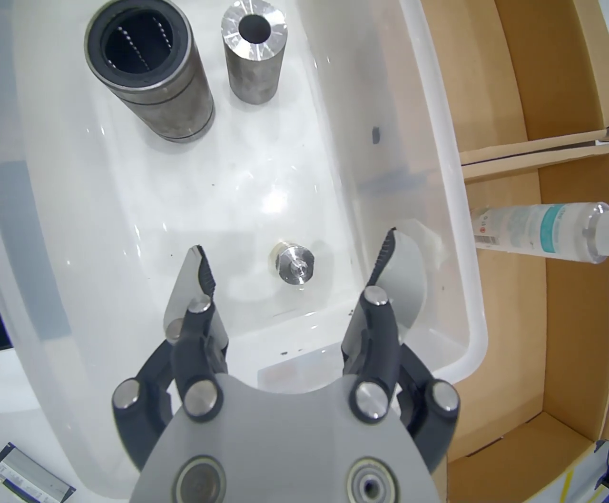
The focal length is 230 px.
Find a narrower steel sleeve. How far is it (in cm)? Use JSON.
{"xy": [255, 56], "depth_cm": 12.9}
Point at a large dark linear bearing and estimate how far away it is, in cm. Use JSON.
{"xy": [151, 82], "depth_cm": 10.4}
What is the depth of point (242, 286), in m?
0.19
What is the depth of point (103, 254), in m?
0.17
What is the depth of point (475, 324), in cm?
10.8
